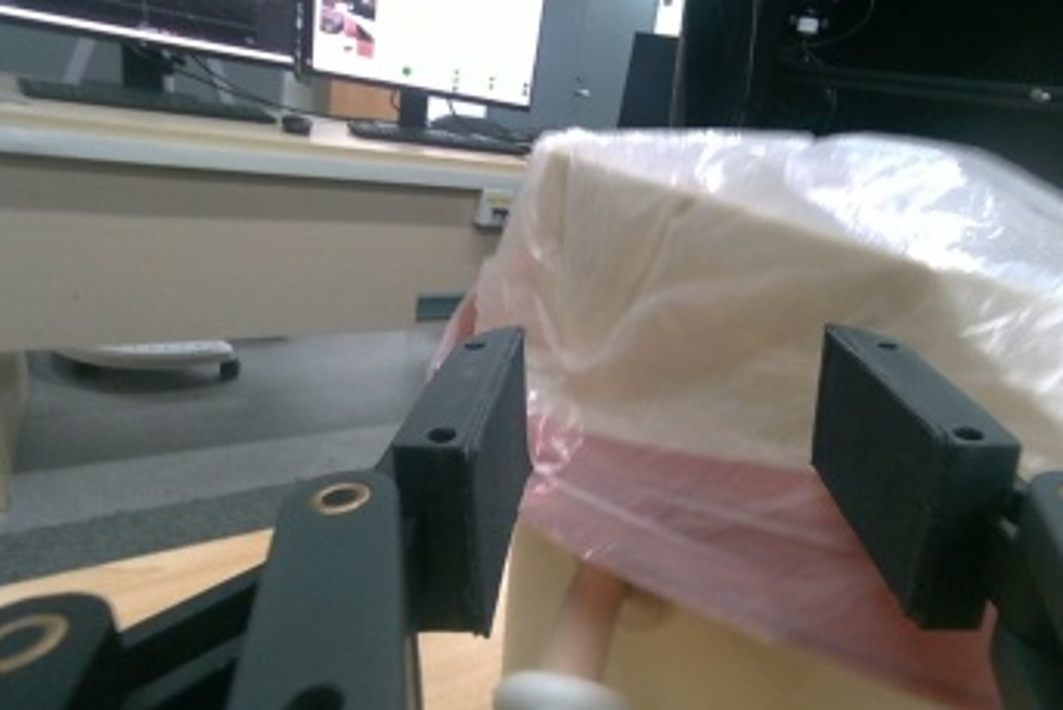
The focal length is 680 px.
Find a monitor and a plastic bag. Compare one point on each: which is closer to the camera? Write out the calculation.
Monitor: at (429, 32), depth ≈ 169.1 cm
Plastic bag: at (698, 243), depth ≈ 14.4 cm
Compare the depths: 14.4 < 169.1
Answer: plastic bag
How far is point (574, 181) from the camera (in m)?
0.170
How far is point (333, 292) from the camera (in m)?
1.446
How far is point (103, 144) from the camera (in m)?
1.113
